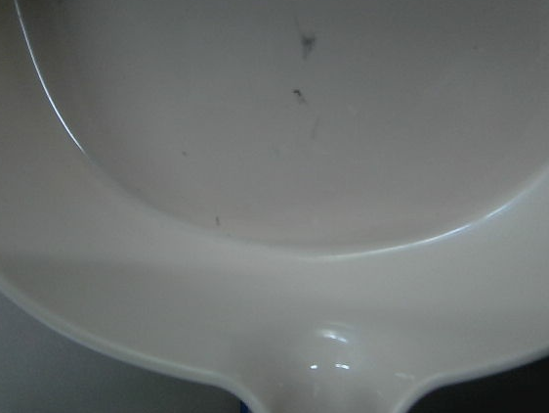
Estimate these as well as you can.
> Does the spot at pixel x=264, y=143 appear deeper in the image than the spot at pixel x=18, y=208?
Yes.
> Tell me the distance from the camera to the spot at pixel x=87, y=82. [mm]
148
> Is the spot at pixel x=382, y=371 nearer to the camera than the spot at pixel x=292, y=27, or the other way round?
spot at pixel x=382, y=371
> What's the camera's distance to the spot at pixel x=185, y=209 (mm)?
154
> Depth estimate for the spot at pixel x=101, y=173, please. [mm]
152
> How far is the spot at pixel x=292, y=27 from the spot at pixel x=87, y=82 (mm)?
68
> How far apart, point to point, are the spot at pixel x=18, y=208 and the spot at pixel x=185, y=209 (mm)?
49
